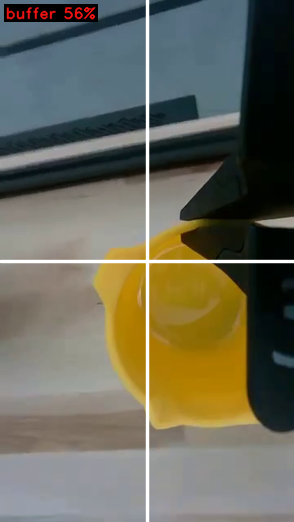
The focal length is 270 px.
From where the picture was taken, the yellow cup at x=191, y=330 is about 0.136 m away.
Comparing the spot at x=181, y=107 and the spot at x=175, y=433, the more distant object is the spot at x=181, y=107.
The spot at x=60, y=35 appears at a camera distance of 1.051 m.
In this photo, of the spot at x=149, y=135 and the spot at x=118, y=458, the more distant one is the spot at x=149, y=135.
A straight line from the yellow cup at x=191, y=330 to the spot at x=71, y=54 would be 1.294 m long.
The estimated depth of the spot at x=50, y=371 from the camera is 0.211 m.
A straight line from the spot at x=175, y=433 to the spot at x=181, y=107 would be 0.999 m long.
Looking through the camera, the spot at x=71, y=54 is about 1.046 m away.
